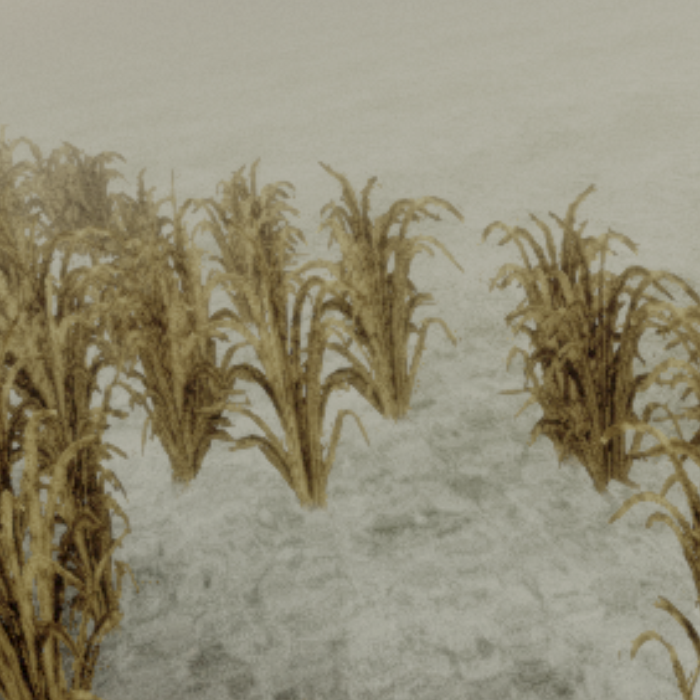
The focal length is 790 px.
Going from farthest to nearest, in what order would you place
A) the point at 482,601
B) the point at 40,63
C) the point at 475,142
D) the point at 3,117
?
1. the point at 40,63
2. the point at 3,117
3. the point at 475,142
4. the point at 482,601

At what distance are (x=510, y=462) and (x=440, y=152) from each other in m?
7.67

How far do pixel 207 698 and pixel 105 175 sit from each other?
6.70m

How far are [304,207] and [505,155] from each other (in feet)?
10.4

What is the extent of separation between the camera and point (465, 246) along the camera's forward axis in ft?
28.5

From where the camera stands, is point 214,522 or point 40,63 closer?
point 214,522

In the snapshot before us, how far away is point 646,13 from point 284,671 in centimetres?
2266

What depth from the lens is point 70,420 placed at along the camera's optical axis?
5359 millimetres

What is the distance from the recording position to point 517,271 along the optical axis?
5052 mm

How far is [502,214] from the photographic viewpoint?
9.36 m

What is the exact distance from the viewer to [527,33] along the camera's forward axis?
70.5ft

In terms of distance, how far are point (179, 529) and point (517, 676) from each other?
2256 millimetres

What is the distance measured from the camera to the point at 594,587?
444 cm

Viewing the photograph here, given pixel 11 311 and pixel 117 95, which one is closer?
pixel 11 311

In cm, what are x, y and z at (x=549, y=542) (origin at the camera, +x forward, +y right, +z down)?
(477, 113, 104)

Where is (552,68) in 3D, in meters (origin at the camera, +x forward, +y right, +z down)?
(16.63, 4.47, -6.24)

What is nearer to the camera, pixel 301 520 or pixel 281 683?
pixel 281 683

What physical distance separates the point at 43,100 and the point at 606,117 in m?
18.0

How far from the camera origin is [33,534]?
10.8 ft

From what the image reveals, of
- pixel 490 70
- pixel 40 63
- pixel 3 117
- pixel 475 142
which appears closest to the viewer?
pixel 475 142

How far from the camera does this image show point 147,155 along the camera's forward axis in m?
14.9
